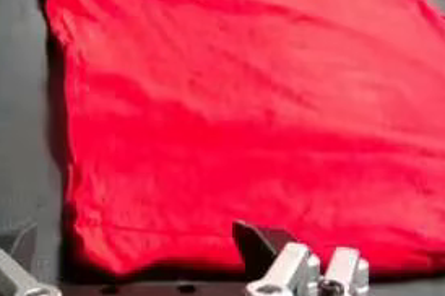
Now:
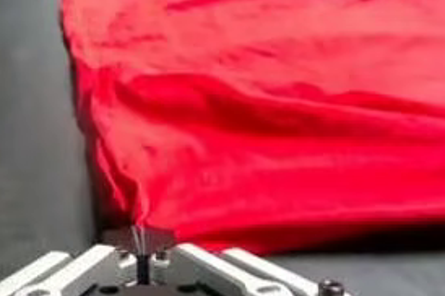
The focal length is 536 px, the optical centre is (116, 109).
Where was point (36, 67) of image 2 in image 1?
out of view
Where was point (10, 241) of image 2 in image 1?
out of view
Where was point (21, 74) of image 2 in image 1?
out of view
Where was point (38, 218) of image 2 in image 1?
out of view
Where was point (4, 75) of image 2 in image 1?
out of view
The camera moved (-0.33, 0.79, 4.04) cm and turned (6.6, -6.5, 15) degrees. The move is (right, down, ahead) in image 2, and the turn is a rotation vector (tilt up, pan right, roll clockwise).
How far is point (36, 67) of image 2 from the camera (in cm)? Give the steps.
Same point in image 1: out of view, so can't triangulate
Depth ≈ 36.5 cm
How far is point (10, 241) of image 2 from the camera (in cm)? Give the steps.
Same point in image 1: out of view, so can't triangulate
Depth ≈ 23.1 cm
